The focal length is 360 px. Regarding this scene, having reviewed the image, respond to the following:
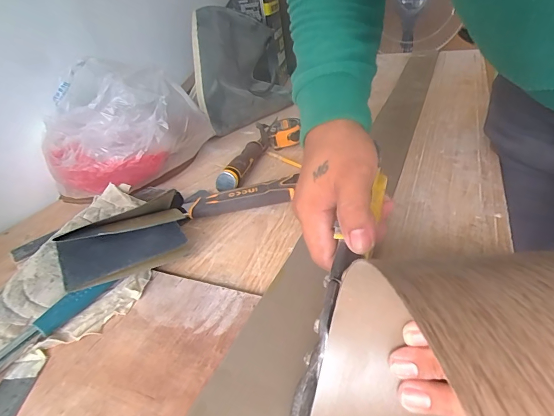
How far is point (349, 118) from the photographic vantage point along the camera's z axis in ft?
0.96

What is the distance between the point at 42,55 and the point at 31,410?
491 mm

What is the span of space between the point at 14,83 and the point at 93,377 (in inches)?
15.43

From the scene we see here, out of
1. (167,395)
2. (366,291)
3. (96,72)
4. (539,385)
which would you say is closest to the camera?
(539,385)

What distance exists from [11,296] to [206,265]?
0.17m

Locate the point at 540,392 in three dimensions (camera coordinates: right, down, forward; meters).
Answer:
(0.059, 0.041, 0.083)

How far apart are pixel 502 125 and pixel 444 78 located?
1.512 ft

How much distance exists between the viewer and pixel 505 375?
8.6cm

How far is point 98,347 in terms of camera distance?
0.31 m

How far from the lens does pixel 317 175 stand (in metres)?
0.27

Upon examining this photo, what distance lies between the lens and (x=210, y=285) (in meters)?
0.35

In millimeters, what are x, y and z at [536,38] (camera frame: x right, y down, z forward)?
(147, -96, 194)

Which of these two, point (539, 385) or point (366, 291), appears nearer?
point (539, 385)

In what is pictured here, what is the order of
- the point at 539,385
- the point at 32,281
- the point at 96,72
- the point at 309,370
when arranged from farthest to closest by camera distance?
the point at 96,72 > the point at 32,281 > the point at 309,370 > the point at 539,385

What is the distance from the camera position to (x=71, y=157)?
497mm

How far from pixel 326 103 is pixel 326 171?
6.8 cm

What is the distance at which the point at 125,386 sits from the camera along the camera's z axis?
27.3 centimetres

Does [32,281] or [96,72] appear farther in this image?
[96,72]

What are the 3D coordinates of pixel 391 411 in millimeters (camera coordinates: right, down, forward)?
(66, 115, 213)

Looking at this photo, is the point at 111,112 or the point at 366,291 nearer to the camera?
the point at 366,291

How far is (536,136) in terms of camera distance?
0.42 metres

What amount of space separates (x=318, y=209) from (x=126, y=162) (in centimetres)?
31.5

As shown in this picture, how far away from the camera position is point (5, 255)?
0.45m
